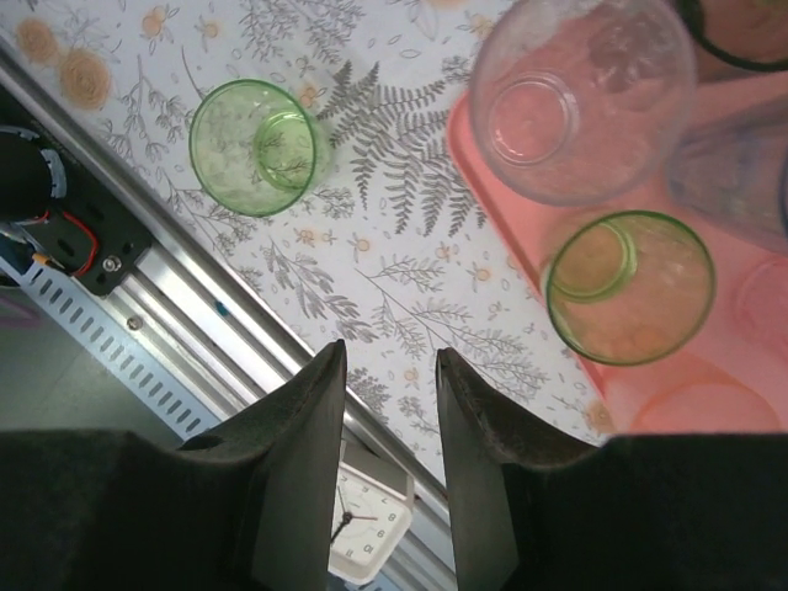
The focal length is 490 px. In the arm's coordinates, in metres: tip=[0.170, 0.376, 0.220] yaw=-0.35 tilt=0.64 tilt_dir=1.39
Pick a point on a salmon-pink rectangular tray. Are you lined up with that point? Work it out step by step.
Salmon-pink rectangular tray: pixel (521, 221)
Spot straight below the gripper: (431, 252)
Offset right in the image ≈ 0.061 m
Offset up in the image ≈ 0.025 m
Image right, in the arm's axes = (cos(yaw), sin(yaw)) = (cos(-0.35), sin(-0.35)) = (0.939, -0.343)
Image up, in the arm's axes = (-sin(yaw), cos(yaw)) = (0.343, 0.939)
Move = offset right × image right + offset up × image up = 0.061 × (0.939, -0.343) + 0.025 × (0.343, 0.939) = (0.066, 0.003) m
Target = tip + move = (0.170, 0.376) + (0.066, 0.003) = (0.236, 0.379) m
Distance to move = √(0.066² + 0.003²) = 0.066 m
Lined up (within 0.02 m)? 0.066 ≥ 0.02, so no
